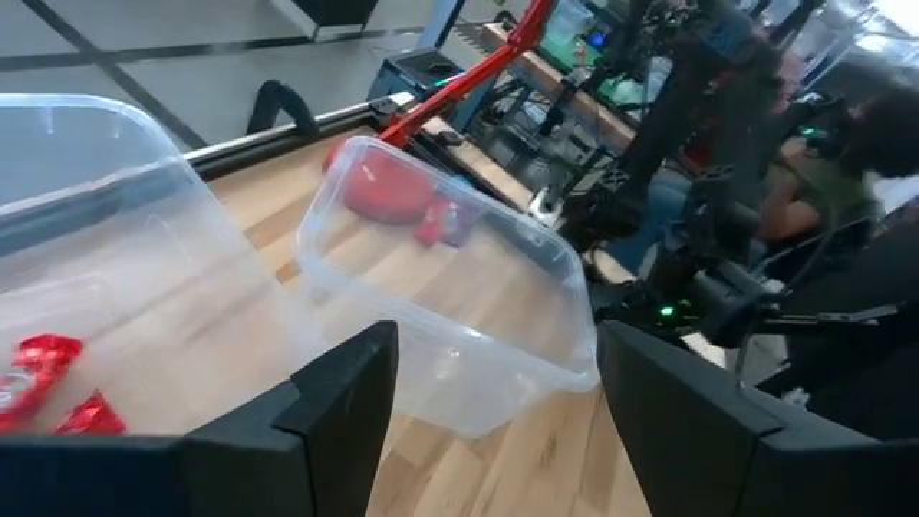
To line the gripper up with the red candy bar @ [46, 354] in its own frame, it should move 28.8 cm left and 10.6 cm down.
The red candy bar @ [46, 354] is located 35.1 cm from the end effector's fingertips.
